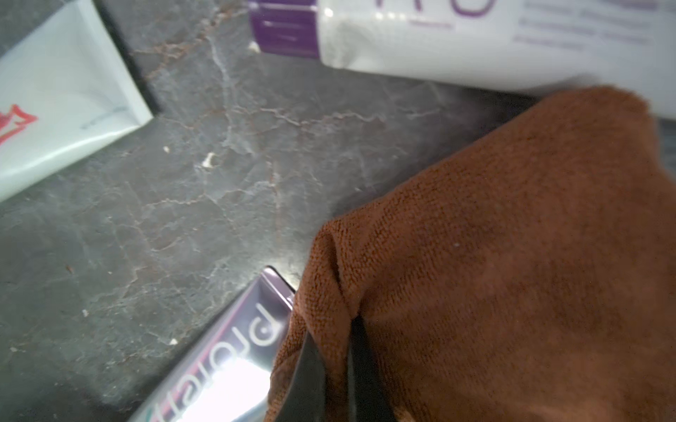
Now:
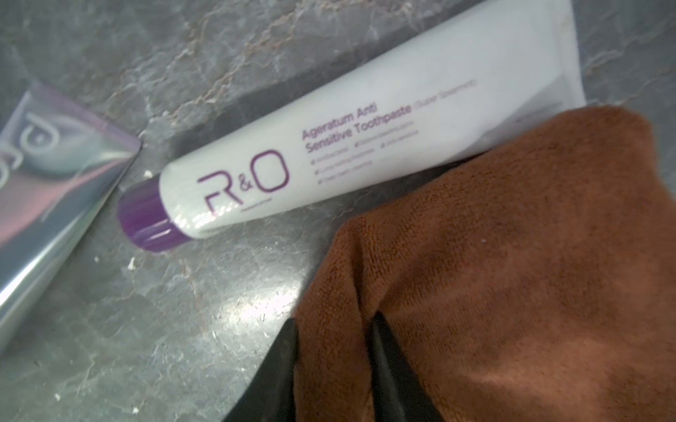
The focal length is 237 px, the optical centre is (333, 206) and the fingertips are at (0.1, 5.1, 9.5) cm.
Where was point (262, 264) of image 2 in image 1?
[369, 181]
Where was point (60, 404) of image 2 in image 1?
[86, 322]
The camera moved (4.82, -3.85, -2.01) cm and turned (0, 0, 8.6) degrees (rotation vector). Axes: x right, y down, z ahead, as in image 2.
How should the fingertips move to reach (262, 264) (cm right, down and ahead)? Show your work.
Match in image 1: (369, 181)
Lens distortion: small
Corrected for the turn = (369, 181) rotated by (0, 0, -8.6) degrees = (365, 176)
Shift in x = 365 - 262 = 103 px
Pixels from centre = 365 - 333 = 32 px
Depth = (focal length · move right - pixels from centre · move ahead) / shift = (237 · 4.82 - 32 · (-2.01)) / 103 = (1142.34 - (-64.32)) / 103 = 1206.66 / 103 = 11.7 cm
Right of the camera ≈ -3.5 cm
Down from the camera ≈ 2.7 cm
Offset = (right, down, depth) - fingertips = (-3.5, 2.7, 11.7) - (0.1, 5.1, 9.5) = (-3.6, -2.4, 2.2) cm
Is that point where the fingertips would close? no
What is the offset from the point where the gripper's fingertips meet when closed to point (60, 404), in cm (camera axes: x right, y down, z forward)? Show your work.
Match in image 1: (86, 322)
Lens distortion: small
Corrected for the turn = (86, 322) rotated by (0, 0, -8.6) degrees = (106, 358)
Shift in x = 106 - 60 = 46 px
Pixels from centre = 106 - 333 = -227 px
Depth = (focal length · move right - pixels from centre · move ahead) / shift = (237 · 4.82 - (-227) · (-2.01)) / 46 = (1142.34 - 456.27) / 46 = 686.07 / 46 = 14.9 cm
Right of the camera ≈ -17.2 cm
Down from the camera ≈ 11.7 cm
Offset = (right, down, depth) - fingertips = (-17.2, 11.7, 14.9) - (0.1, 5.1, 9.5) = (-17.3, 6.6, 5.4) cm
Is that point where the fingertips would close? no
